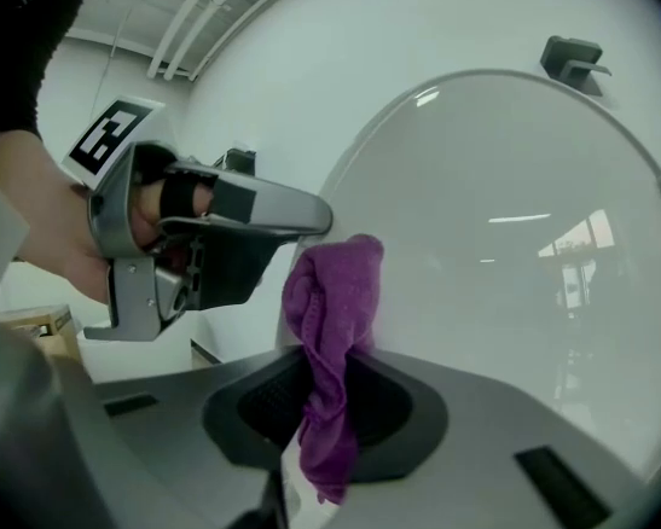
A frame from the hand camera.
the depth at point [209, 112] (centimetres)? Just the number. 84.5
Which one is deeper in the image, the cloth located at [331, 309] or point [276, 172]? point [276, 172]
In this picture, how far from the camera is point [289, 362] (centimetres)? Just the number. 8.5
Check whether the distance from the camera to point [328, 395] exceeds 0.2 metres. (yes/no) no
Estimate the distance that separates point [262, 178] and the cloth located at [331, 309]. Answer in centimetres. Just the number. 65.9
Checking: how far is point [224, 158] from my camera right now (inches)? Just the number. 21.8
